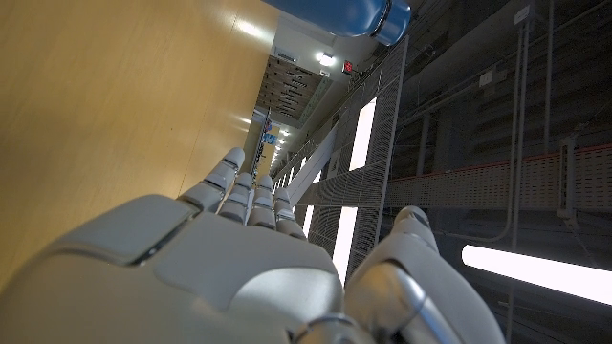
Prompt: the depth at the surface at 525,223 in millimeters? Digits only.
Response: 1448

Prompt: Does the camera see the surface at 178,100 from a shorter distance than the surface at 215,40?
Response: Yes.

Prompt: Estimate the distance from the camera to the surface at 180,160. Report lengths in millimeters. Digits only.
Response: 343

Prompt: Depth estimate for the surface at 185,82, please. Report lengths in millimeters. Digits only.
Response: 290

